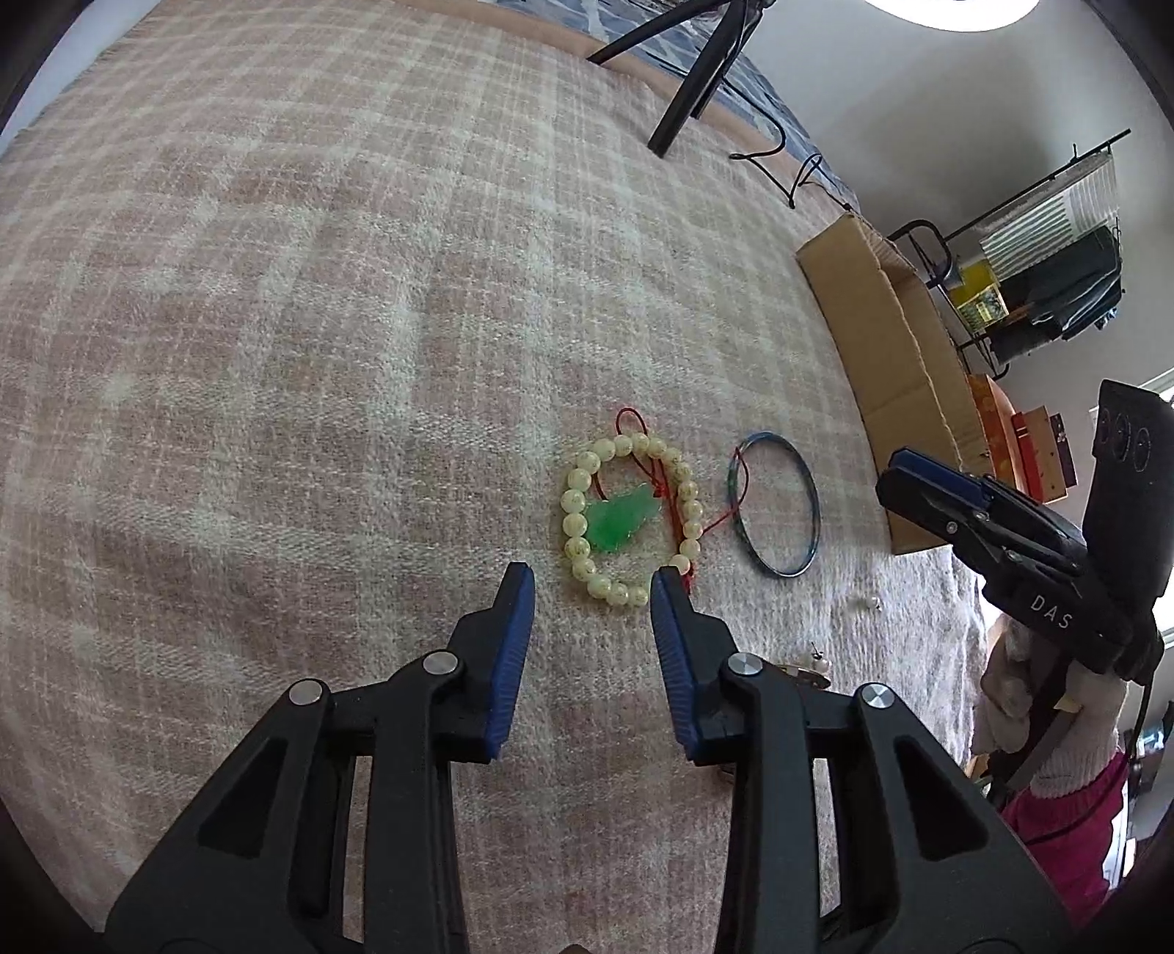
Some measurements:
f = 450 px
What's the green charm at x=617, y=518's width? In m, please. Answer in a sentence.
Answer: From the image, the width of the green charm at x=617, y=518 is estimated at 0.015 m.
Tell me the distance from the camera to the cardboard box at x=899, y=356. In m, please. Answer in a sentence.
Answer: The distance from the camera to the cardboard box at x=899, y=356 is 0.244 m.
